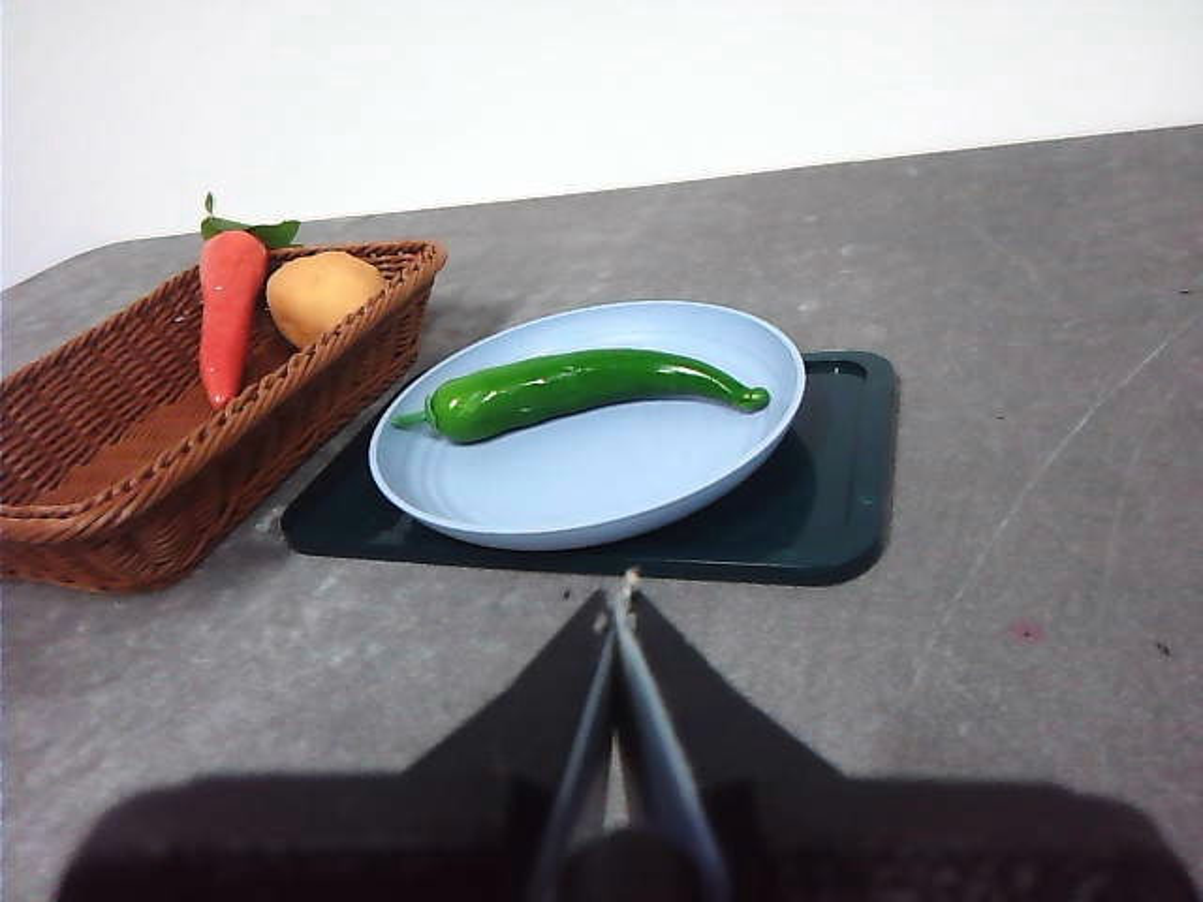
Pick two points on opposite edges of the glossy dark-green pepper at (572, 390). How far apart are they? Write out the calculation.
Physical span: about 14.5 cm
Opposite edges: (425, 408), (726, 373)
Apparent span = sqrt((726 - 425)^2 + (408 - 373)^2) = 303 px
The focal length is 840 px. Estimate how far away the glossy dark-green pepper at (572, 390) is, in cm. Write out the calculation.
Distance from the camera = focal length * physical span / apparent span = 840 * 14.5 / 303 = 40.2 cm
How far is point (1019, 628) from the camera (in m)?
0.27
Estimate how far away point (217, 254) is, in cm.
52.5
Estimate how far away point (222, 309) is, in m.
0.50
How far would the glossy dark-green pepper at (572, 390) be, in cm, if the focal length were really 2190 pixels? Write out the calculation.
Distance from the camera = focal length * physical span / apparent span = 2190 * 14.5 / 303 = 104.8 cm
